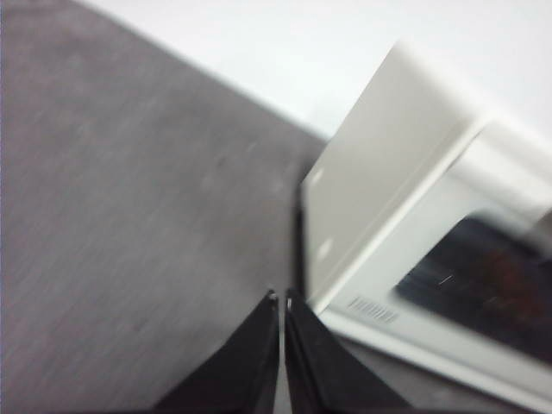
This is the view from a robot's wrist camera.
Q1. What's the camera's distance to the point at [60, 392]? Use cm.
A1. Around 20.0 cm.

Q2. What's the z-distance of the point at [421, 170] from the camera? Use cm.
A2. Approximately 24.5 cm.

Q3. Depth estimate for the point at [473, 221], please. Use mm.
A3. The depth is 251 mm.

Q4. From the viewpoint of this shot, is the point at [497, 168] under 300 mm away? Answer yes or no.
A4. yes

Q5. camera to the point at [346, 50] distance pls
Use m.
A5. Its depth is about 0.654 m.

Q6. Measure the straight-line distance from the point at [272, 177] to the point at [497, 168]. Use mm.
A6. Close to 314 mm.

